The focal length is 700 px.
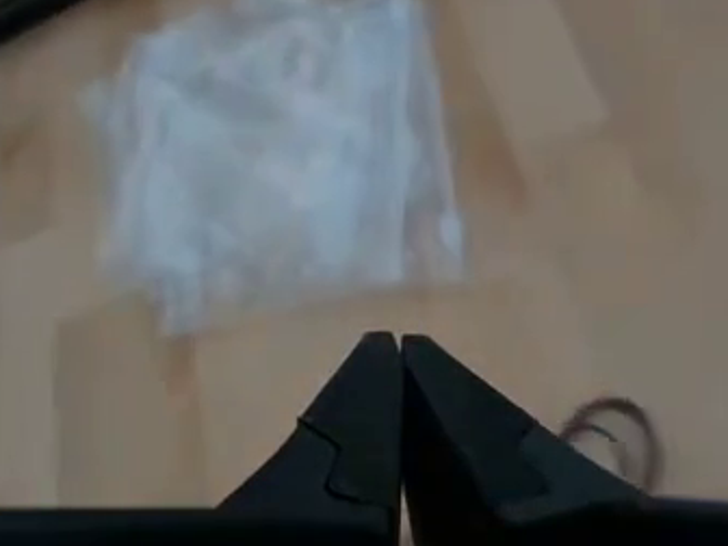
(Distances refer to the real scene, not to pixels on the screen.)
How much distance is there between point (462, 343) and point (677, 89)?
0.140 metres

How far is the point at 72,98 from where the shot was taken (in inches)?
16.64

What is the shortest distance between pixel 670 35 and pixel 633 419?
16.6cm

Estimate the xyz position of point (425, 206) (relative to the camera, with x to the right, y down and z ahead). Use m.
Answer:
(0.027, -0.030, 0.318)

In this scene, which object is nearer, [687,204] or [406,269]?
[687,204]

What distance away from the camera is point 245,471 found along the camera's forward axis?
0.307 m

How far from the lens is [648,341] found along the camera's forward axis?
27.2 cm

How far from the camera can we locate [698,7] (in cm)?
30.8

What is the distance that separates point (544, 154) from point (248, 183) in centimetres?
14.5

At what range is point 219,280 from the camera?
342 mm

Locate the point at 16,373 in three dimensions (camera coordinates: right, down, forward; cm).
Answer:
(-18.8, 5.4, 36.8)

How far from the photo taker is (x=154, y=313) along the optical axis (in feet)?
1.147

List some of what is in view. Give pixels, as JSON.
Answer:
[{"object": "brown band", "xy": [616, 436]}]

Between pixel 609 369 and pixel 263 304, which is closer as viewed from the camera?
pixel 609 369

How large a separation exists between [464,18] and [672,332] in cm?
17.9

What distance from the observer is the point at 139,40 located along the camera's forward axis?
1.375ft

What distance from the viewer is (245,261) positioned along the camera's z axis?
1.114 feet
